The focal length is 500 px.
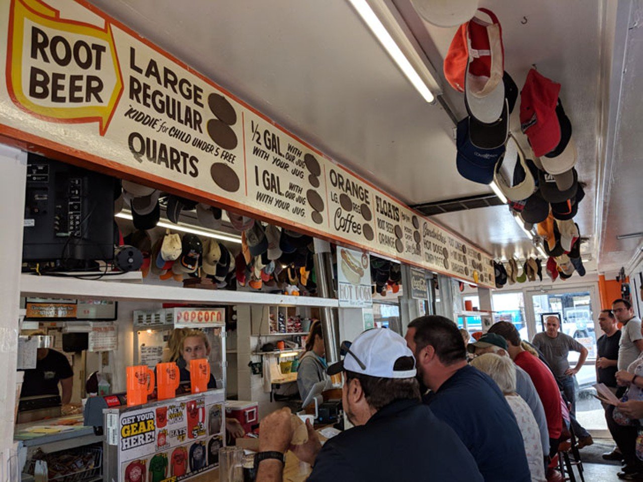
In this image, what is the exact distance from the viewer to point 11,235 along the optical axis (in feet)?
5.64

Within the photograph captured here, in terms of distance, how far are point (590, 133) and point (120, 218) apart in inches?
211

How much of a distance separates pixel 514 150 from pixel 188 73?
2789 millimetres

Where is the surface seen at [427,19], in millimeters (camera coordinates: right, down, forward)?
(373, -780, 1772)

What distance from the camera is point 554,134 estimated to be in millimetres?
2711

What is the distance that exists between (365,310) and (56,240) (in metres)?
3.16

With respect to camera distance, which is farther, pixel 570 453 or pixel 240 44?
pixel 570 453

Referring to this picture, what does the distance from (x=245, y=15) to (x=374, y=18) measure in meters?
0.59

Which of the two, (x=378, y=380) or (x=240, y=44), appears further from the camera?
(x=240, y=44)

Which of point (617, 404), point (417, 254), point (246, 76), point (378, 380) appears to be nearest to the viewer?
point (378, 380)

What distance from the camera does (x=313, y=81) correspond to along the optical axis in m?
2.89

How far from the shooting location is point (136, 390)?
2633 mm

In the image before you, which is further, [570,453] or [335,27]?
[570,453]

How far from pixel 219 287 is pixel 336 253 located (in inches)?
110

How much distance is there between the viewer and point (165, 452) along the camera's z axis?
2678 millimetres

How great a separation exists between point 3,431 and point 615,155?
4.07 metres

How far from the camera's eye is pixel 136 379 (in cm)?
263

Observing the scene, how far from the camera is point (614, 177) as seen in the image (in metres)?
4.34

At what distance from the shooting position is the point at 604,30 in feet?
8.16

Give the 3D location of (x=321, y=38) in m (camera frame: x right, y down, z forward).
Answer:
(0.00, -0.99, 2.46)

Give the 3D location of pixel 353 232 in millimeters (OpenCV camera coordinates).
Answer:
(266, -69, 4207)

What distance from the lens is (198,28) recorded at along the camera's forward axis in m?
2.33

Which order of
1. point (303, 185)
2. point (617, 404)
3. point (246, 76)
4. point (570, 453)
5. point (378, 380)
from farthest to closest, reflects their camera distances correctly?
point (570, 453) > point (617, 404) > point (303, 185) > point (246, 76) > point (378, 380)
